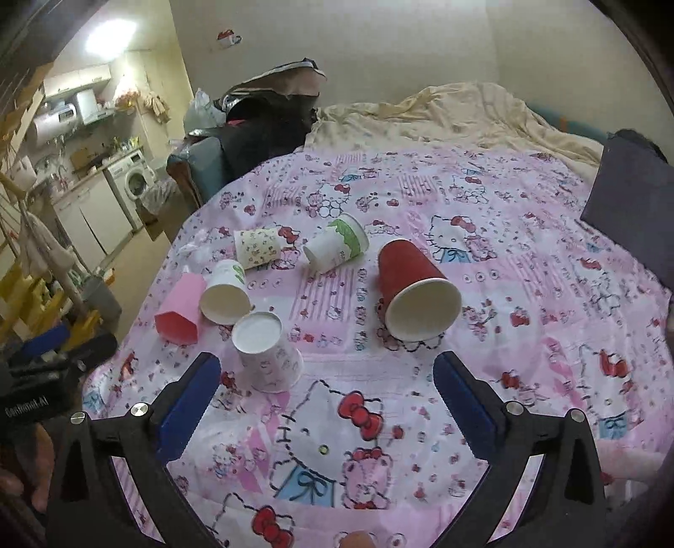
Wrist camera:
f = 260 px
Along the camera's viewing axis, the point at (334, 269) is 401 millimetres out.
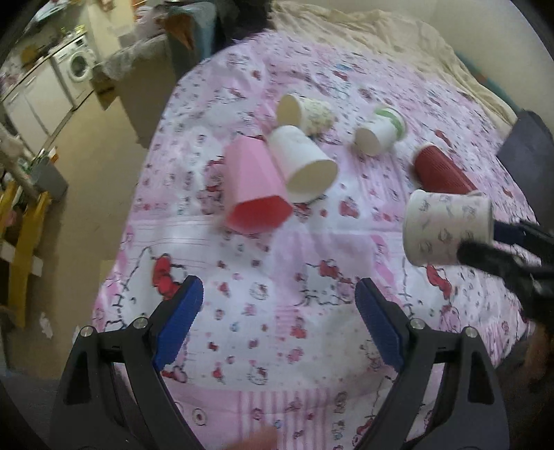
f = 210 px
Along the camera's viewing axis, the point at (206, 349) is 155 millimetres out.
